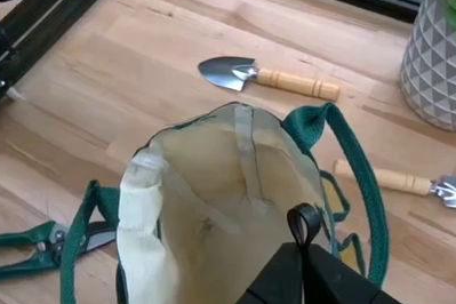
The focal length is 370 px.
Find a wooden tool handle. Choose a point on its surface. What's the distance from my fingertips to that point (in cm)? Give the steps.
Where the fingertips would meet: pixel (307, 256), depth ≈ 10.9 cm
Wooden tool handle: pixel (278, 79), depth ≈ 41.5 cm
Forward = object depth - fingertip depth = 41.5 - 10.9 = 30.6 cm
Right of the fingertips ≈ -0.3 cm
Down from the fingertips ≈ -14.6 cm
Straight-line distance = sqrt(forward^2 + right^2 + down^2) = sqrt(30.6^2 + (-0.3)^2 + (-14.6)^2) = 33.9 cm
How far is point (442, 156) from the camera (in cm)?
37.3
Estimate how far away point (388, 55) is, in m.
0.431
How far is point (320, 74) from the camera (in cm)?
42.8
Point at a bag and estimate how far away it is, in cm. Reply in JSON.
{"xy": [222, 172], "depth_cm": 28.0}
